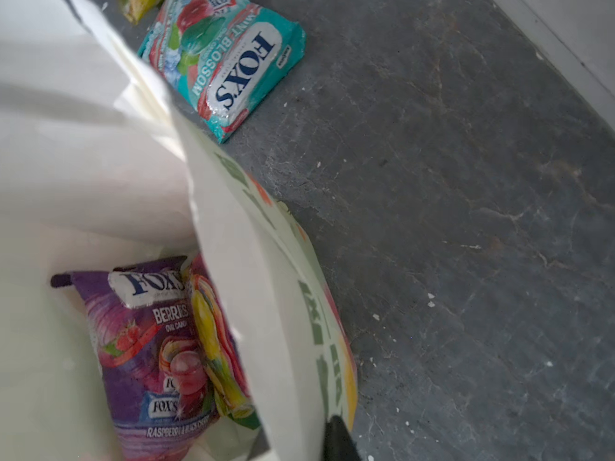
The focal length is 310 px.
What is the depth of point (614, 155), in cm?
27.2
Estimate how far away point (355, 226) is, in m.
0.31
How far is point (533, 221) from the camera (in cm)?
27.9
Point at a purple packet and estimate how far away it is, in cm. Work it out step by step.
Position in the image: (147, 348)
Edge pixels: (117, 268), (182, 460)
Size in the image = sqrt((182 - 117)^2 + (460 - 268)^2) = 203 px
Actual size: about 12.6 cm
Distance from the camera = focal length * actual size / size in the image = 310 * 12.6 / 203 = 19.2 cm
